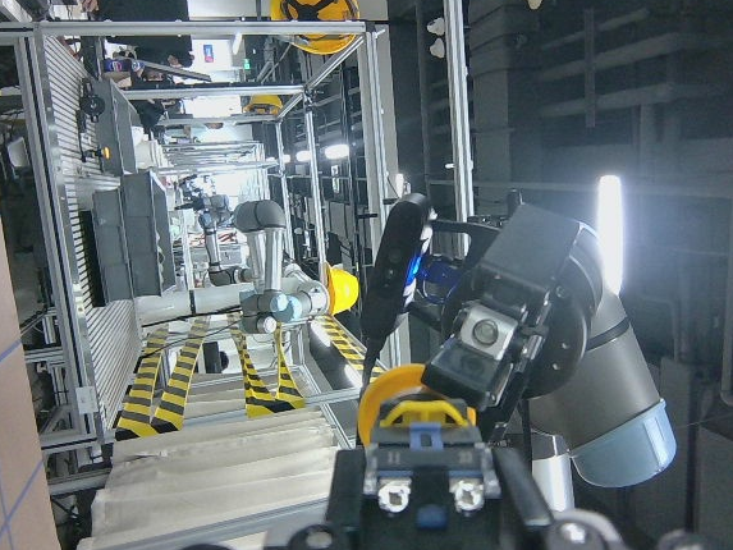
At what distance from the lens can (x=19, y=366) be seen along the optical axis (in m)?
1.122

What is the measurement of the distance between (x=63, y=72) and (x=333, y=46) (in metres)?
0.777

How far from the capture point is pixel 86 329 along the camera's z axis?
1.693 m

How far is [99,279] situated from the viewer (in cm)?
181.4

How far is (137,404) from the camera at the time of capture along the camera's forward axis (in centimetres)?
200.0

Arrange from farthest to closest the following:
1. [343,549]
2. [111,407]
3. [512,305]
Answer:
[111,407] > [512,305] > [343,549]

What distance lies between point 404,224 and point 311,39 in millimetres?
1575

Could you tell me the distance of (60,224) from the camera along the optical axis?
1591 mm

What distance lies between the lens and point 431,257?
1.113 ft

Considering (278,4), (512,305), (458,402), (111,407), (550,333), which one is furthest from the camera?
(111,407)

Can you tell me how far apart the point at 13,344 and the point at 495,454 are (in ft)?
3.881

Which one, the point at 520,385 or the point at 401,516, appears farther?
the point at 520,385

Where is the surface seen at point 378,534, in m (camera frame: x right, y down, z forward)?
(0.002, 0.054, 0.124)

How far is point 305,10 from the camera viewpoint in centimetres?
171.0

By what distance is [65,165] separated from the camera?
1.642 metres

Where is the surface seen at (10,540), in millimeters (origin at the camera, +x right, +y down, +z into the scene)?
(-577, 431, 978)

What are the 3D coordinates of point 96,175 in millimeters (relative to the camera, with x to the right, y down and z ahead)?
(-847, -312, 1885)

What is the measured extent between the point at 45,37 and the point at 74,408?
3.324 ft

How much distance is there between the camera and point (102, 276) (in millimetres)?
1790

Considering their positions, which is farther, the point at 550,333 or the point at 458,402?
the point at 550,333

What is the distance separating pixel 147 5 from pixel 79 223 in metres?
0.777

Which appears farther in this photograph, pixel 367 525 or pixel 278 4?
pixel 278 4

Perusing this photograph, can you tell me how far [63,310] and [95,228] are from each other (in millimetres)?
266
